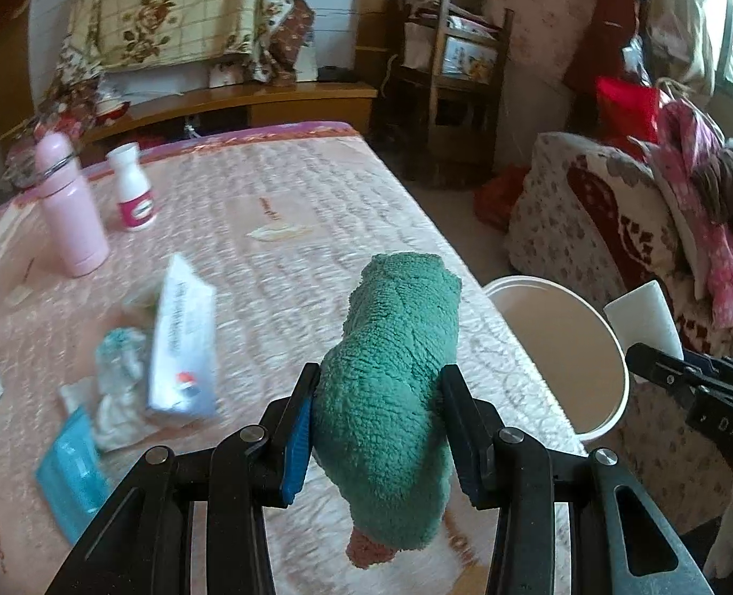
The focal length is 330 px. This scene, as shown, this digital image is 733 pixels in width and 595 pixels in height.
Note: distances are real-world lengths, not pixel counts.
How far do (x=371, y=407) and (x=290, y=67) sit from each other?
1.516m

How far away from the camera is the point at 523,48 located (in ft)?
3.514

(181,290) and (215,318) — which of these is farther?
(215,318)

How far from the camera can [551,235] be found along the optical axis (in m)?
0.792

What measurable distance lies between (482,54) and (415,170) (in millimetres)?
643

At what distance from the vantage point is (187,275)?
0.228 meters

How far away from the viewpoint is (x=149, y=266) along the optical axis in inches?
11.83

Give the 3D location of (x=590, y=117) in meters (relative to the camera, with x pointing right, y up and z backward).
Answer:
(1.016, 0.829, -1.080)

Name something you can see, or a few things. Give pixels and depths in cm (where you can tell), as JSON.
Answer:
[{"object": "green cloth", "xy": [390, 389], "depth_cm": 9.7}, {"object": "pink bed", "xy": [289, 202], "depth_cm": 40.1}, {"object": "box", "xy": [182, 341], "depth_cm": 19.9}, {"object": "pink flask", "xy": [67, 202]}]

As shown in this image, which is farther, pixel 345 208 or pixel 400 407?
pixel 345 208

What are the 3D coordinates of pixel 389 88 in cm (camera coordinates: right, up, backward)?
(10.7, 106.2, -142.6)

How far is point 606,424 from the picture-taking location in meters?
0.297

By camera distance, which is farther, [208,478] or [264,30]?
[264,30]

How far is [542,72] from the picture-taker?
1.114 meters

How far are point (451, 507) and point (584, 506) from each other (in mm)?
145

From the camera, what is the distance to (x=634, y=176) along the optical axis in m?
0.530

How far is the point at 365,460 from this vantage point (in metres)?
0.084

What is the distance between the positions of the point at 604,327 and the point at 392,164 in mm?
1359
